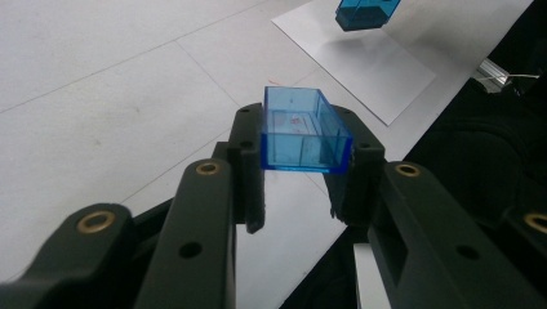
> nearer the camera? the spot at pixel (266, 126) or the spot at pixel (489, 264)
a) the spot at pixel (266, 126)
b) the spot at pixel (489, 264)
b
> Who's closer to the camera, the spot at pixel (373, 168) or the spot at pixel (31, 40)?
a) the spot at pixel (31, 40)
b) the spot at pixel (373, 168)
b
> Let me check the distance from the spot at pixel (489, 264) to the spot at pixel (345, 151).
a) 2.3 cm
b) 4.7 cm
b
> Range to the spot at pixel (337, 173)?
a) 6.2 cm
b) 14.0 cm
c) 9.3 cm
c
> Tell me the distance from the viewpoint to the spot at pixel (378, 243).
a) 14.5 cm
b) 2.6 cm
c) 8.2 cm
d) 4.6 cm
c
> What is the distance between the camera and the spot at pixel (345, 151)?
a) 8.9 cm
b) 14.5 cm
a
